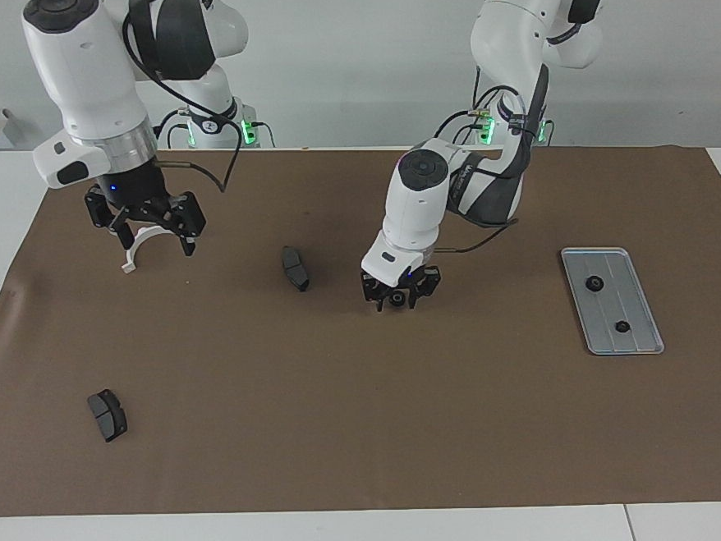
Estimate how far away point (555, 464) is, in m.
0.822
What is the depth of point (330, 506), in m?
0.781
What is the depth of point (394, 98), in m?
1.910
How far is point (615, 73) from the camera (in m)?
1.851
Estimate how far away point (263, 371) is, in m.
0.907
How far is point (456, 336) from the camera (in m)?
0.954
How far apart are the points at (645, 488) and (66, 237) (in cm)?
119.1
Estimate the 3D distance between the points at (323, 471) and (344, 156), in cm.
72.2
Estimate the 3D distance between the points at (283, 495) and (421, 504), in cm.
21.6
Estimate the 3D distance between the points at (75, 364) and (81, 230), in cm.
31.7
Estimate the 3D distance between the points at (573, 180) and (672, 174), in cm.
25.0
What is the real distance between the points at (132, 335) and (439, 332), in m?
0.577
